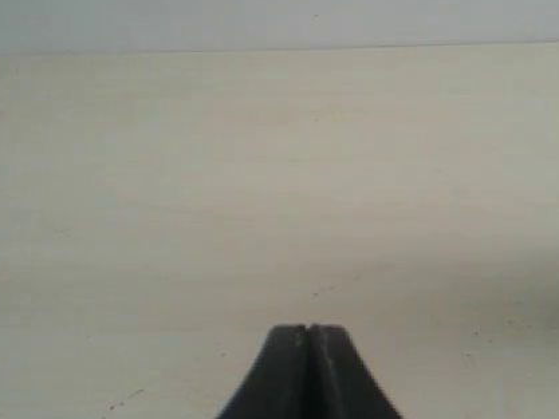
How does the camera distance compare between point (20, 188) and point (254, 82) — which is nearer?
point (20, 188)

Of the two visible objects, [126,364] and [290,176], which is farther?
[290,176]

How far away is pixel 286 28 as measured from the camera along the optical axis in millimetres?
662

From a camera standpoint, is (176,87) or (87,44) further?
(87,44)

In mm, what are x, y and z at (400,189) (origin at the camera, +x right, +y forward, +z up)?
(85, 459, 14)

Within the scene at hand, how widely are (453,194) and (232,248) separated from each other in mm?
156

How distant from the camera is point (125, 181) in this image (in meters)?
0.490

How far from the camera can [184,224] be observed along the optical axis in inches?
17.44

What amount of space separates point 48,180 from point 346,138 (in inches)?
8.95

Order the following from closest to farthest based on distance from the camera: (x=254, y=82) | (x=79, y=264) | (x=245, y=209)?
(x=79, y=264)
(x=245, y=209)
(x=254, y=82)

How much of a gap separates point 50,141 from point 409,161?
28.9cm

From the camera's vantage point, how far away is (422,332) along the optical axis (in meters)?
0.350

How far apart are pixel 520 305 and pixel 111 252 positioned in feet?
0.816

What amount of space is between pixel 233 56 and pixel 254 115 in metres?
0.131

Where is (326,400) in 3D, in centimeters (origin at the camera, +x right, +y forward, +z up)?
(0.6, 9.0, -2.6)

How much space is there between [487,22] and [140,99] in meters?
0.344

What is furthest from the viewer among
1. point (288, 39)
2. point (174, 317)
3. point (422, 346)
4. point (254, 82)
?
point (288, 39)

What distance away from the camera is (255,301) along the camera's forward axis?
0.379 m

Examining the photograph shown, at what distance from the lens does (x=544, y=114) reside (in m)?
0.531

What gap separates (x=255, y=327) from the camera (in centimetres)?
36.2

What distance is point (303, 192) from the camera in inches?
18.26

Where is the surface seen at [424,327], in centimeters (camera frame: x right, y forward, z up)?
(7.8, 35.3, -6.3)

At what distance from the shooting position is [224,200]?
1.518 feet
